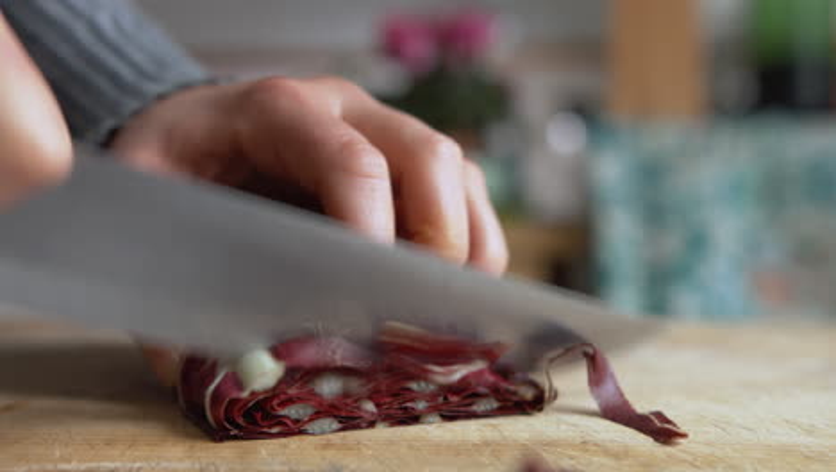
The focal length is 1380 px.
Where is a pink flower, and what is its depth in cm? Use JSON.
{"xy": [411, 42], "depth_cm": 93.6}
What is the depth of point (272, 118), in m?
0.424
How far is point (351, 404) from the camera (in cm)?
39.2
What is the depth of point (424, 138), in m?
0.429
